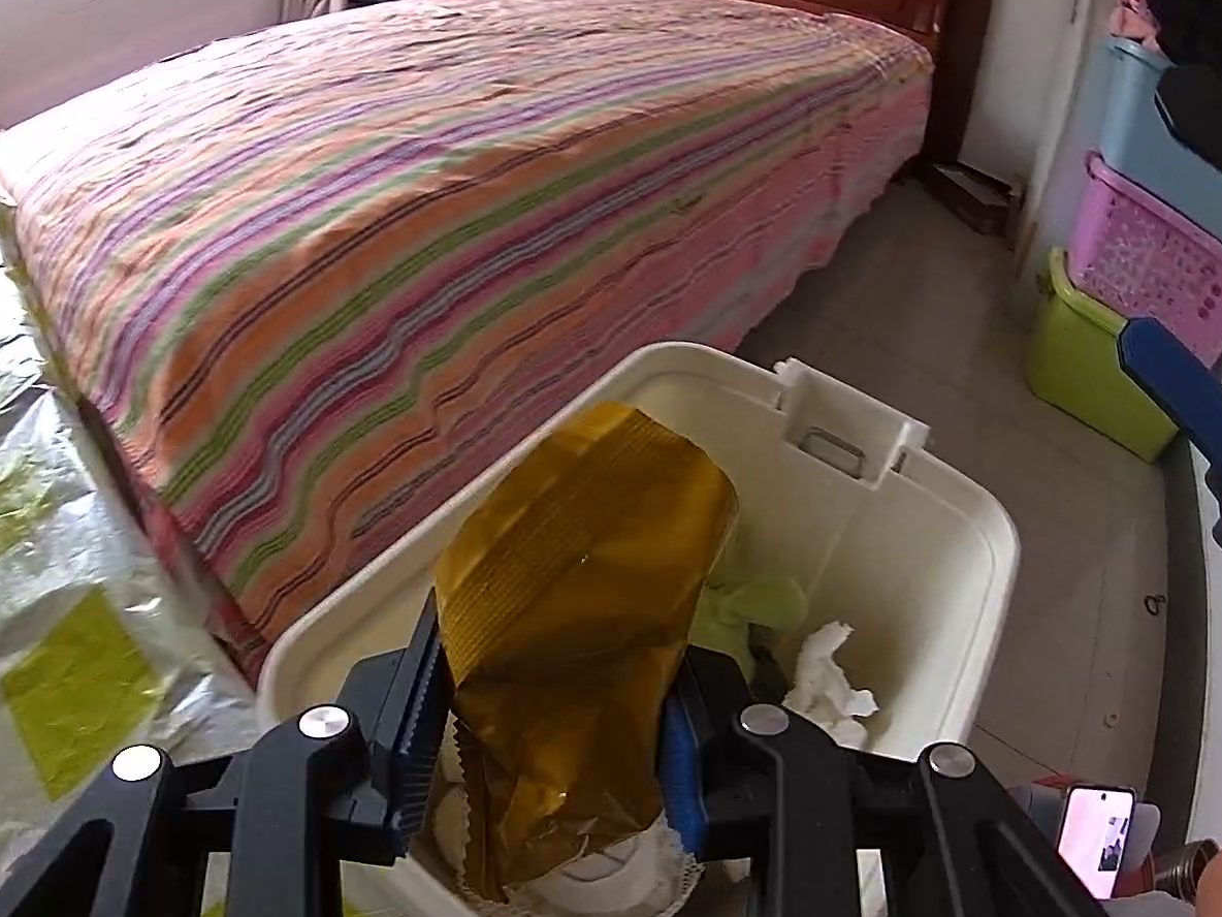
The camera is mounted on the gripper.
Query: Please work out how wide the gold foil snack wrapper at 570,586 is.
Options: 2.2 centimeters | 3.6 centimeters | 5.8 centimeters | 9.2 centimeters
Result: 3.6 centimeters
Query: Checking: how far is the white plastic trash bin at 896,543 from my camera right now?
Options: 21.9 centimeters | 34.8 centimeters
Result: 21.9 centimeters
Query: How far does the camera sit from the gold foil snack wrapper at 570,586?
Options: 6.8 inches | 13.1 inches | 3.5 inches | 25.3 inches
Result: 3.5 inches
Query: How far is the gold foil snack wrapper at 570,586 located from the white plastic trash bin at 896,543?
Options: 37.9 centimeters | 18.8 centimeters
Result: 18.8 centimeters
